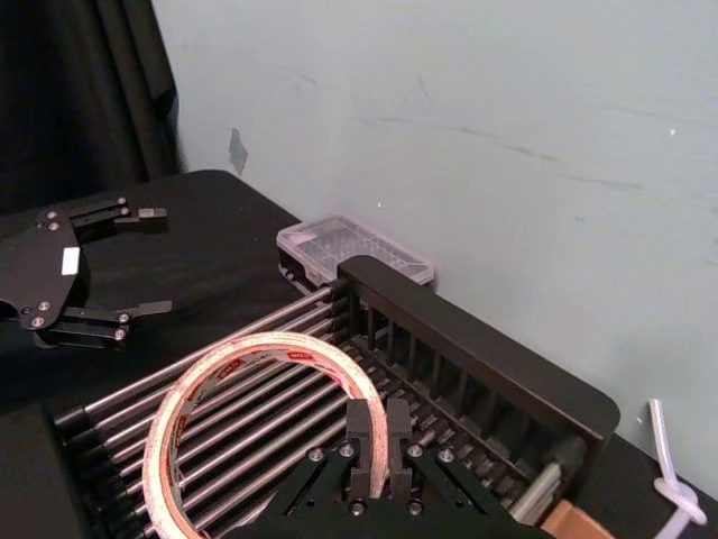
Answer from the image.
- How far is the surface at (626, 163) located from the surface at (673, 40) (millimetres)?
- 64 mm.
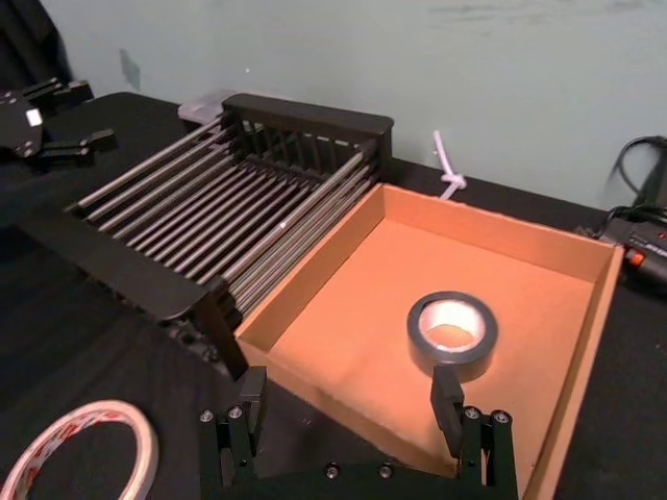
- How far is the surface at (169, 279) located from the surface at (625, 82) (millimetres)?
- 369 mm.
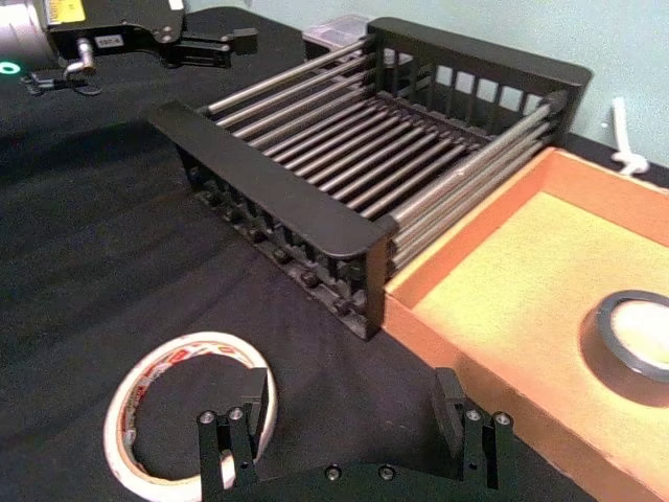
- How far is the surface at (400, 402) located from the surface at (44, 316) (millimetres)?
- 253 mm.
